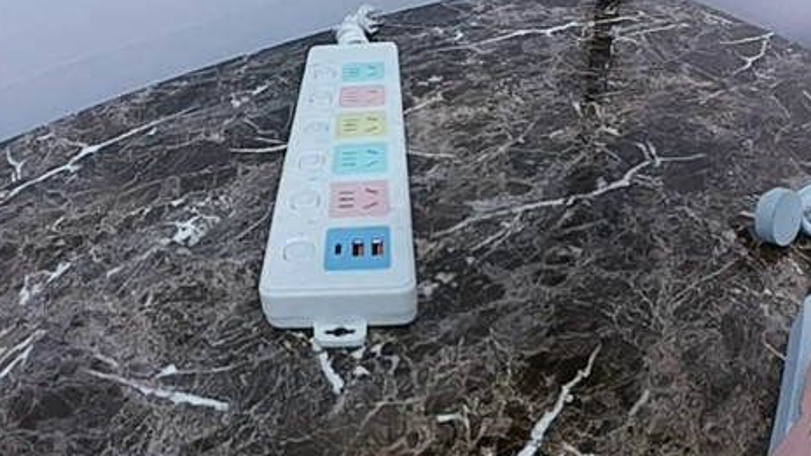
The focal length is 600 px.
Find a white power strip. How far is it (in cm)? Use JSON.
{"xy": [339, 261], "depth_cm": 30.4}
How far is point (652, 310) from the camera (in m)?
0.307
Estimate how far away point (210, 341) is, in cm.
29.8
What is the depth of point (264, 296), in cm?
28.9
